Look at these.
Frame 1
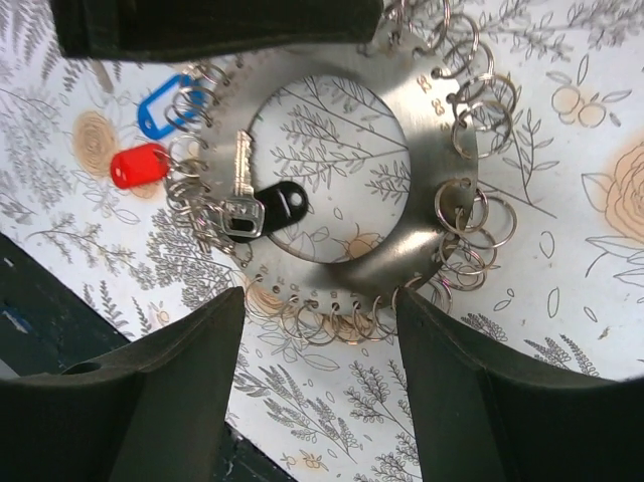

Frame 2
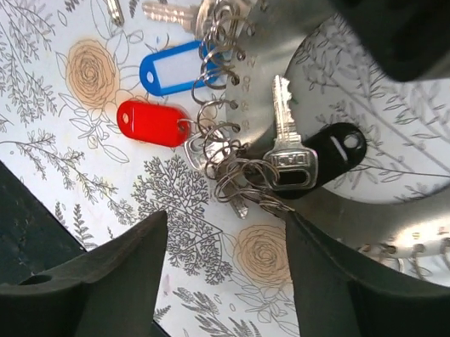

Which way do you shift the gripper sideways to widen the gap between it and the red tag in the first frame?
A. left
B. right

B

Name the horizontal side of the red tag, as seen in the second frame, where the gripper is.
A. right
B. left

A

